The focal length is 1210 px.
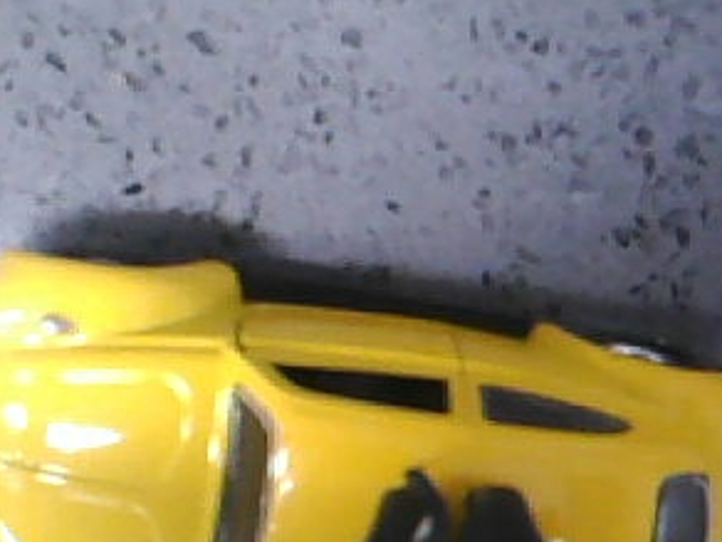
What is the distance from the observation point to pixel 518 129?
0.16 meters

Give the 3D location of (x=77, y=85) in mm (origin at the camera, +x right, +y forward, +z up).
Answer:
(-36, 157, 24)

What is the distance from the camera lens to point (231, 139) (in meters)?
0.16

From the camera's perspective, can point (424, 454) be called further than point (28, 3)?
No

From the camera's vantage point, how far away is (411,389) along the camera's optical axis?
5.40 inches

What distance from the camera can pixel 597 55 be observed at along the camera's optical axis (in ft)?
0.52

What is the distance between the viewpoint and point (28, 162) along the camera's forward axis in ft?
0.52

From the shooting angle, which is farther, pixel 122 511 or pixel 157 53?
pixel 157 53

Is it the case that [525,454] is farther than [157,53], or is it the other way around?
[157,53]

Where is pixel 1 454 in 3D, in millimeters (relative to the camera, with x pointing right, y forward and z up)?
(-39, 138, -20)

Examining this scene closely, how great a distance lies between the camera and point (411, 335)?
0.464 ft

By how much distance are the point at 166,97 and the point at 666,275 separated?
0.07 m

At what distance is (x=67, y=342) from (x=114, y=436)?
0.01 m

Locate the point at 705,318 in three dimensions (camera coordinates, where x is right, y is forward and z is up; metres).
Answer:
(0.048, 0.165, -0.007)

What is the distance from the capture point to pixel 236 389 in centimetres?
13.2

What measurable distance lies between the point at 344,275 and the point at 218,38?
35 mm

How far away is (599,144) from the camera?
0.16 meters

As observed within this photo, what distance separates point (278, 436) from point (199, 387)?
0.035 ft

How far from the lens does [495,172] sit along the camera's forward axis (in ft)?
0.53

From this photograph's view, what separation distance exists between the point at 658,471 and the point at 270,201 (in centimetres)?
6.1

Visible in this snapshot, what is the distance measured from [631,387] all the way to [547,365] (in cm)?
1.0
